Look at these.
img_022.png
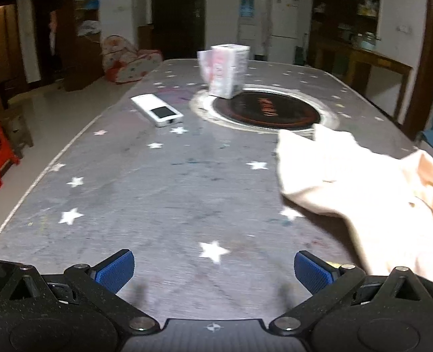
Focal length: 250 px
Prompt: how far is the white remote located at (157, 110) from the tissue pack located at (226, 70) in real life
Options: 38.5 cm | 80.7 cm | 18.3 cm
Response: 18.3 cm

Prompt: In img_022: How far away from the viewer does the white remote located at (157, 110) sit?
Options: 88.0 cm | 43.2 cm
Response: 43.2 cm

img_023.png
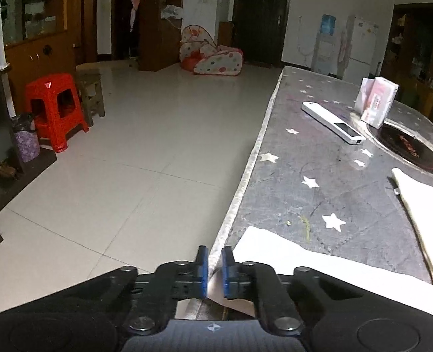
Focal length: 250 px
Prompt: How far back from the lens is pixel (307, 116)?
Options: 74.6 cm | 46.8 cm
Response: 46.8 cm

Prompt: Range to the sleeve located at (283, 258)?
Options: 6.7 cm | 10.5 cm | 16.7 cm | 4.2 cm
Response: 16.7 cm

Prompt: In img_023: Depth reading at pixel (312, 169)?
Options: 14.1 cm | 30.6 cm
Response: 30.6 cm

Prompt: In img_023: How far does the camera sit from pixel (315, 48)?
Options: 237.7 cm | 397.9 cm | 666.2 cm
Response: 397.9 cm

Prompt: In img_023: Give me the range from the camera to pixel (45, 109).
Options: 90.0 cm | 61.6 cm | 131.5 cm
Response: 131.5 cm

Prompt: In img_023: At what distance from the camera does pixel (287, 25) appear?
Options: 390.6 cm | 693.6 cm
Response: 390.6 cm

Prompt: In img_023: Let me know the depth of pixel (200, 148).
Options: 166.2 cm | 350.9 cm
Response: 166.2 cm

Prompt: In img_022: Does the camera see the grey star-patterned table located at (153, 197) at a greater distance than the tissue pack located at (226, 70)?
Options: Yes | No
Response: No

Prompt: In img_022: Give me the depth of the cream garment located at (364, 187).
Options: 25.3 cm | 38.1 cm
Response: 25.3 cm

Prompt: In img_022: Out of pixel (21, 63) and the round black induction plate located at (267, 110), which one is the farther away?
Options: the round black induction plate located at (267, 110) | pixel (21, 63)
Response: pixel (21, 63)

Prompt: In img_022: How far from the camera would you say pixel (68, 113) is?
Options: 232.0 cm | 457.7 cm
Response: 232.0 cm

